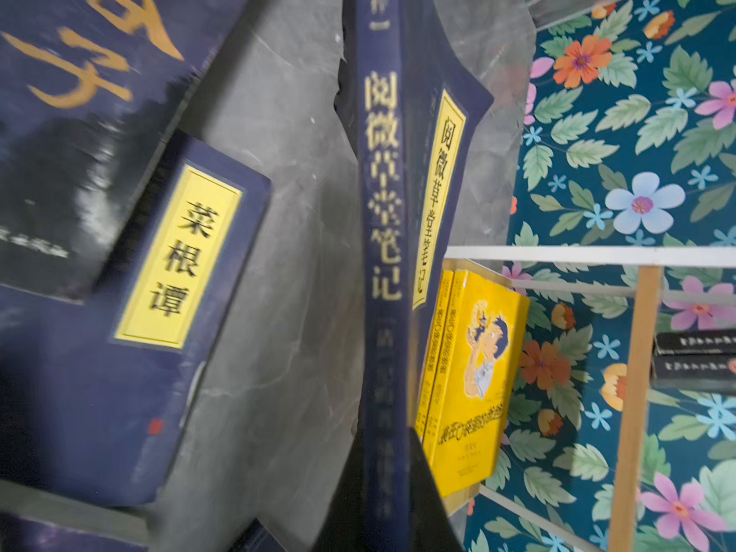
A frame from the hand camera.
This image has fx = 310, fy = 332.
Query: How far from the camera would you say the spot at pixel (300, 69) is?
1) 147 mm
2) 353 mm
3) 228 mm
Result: 3)
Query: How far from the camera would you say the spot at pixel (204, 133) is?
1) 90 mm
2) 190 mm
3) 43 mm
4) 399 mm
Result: 2)
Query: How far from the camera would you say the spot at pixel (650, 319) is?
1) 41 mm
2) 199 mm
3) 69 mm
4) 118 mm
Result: 2)
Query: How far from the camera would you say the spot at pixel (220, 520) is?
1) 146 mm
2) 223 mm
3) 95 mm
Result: 2)
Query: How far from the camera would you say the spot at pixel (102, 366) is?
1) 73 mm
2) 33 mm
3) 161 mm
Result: 3)
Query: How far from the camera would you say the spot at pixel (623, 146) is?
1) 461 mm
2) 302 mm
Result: 1)
